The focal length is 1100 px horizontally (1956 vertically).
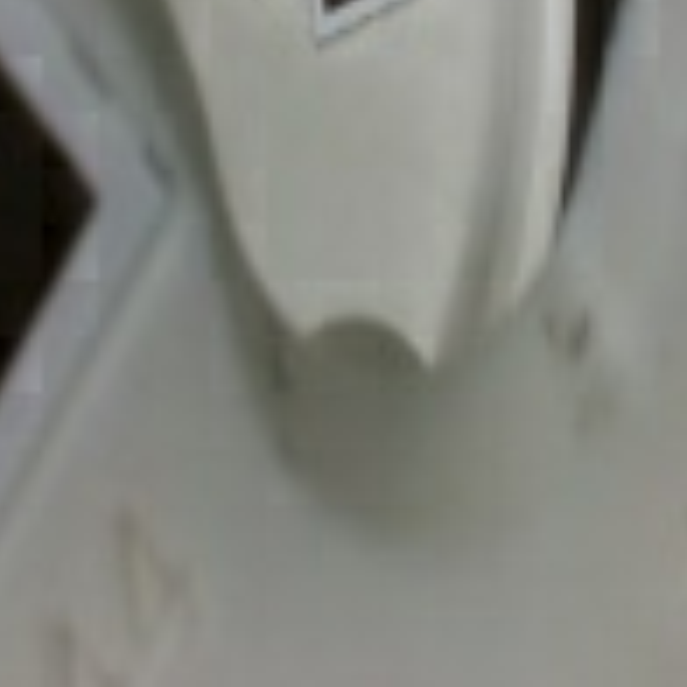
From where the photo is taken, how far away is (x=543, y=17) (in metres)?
0.22

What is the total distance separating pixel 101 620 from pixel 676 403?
33 mm

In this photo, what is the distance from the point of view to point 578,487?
2.61 inches

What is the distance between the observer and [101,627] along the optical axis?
6.2 cm

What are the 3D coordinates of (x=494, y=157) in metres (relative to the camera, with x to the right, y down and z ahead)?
(0.031, -0.022, 0.229)

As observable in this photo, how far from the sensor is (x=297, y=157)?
0.22 meters

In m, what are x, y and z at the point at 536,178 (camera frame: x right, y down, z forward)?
(0.040, -0.019, 0.231)

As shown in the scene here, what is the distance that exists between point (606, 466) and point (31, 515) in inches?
1.29

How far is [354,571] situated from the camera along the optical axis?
66 millimetres

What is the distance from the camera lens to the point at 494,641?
6.8cm

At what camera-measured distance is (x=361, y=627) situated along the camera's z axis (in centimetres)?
6.6

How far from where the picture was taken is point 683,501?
0.07 meters

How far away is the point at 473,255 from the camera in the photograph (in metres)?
0.23

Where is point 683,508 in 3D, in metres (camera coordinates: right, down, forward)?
(0.020, 0.005, 0.066)

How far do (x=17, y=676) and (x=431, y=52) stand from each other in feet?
0.55
